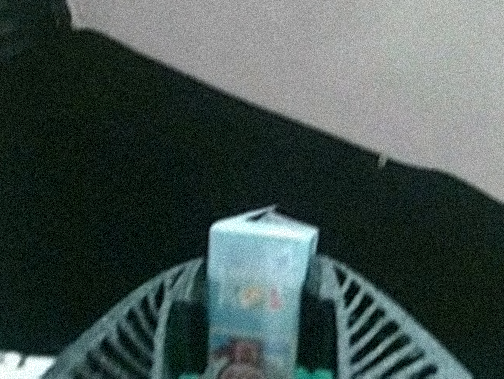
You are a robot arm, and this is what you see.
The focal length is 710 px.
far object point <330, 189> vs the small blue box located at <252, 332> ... point <330, 189>
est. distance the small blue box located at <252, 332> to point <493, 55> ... 42.5 cm
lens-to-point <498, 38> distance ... 48.8 cm
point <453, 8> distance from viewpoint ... 49.6 cm
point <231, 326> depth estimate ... 13.2 cm
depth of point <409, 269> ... 50.9 cm
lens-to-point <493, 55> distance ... 49.9 cm
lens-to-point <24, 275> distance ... 55.3 cm
